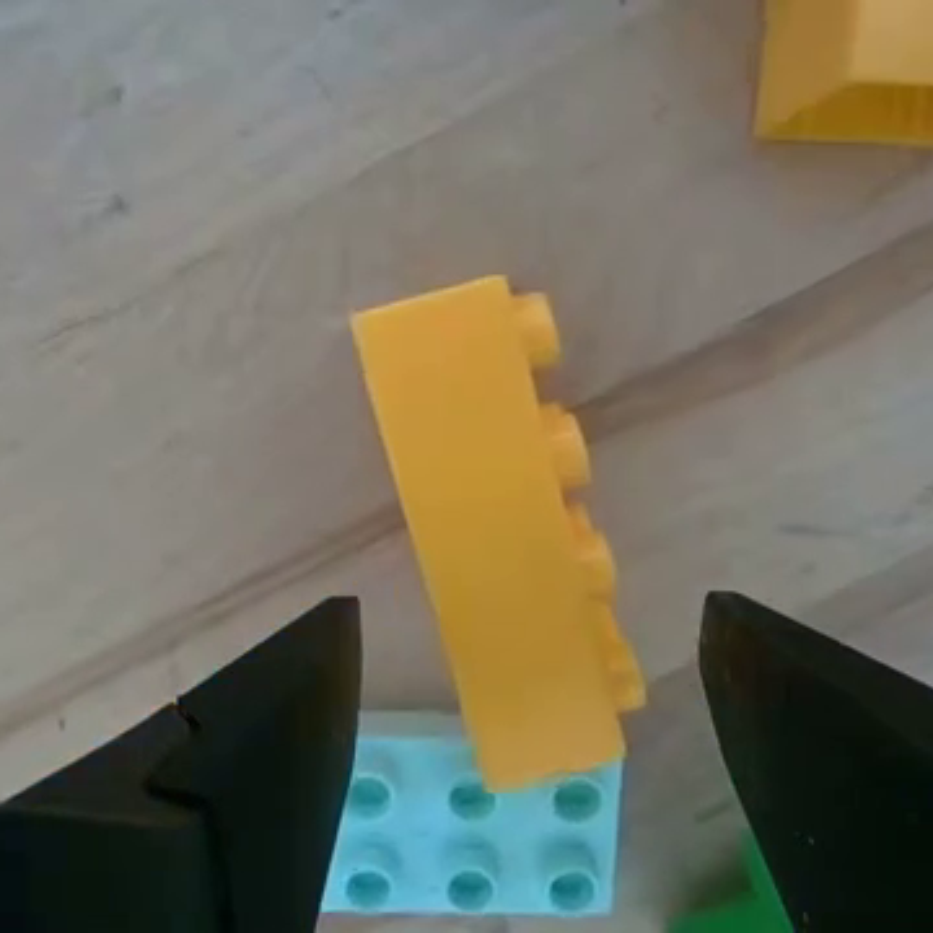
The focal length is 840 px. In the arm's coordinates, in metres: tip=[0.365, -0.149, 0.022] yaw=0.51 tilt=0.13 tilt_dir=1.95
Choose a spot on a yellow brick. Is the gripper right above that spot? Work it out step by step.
Yellow brick: pixel (496, 529)
Going straight down, the gripper lands at: (524, 621)
Gap right in the picture ≈ -0.004 m
Gap up in the picture ≈ 0.013 m
Picture right, in the arm's axes = (cos(yaw), sin(yaw)) = (cos(0.51), sin(0.51)) = (0.873, 0.488)
Picture up, in the arm's axes = (-sin(yaw), cos(yaw)) = (-0.488, 0.873)
Move = gap right * picture right + gap up * picture up = -0.004 * (0.873, 0.488) + 0.013 * (-0.488, 0.873) = (-0.010, 0.009) m
New position = tip + move = (0.365, -0.149) + (-0.010, 0.009) = (0.355, -0.140) m
Distance to move = sqrt((-0.010)^2 + 0.009^2) = 0.013 m
Lined up (within 0.02 m)? 0.013 < 0.02, so yes
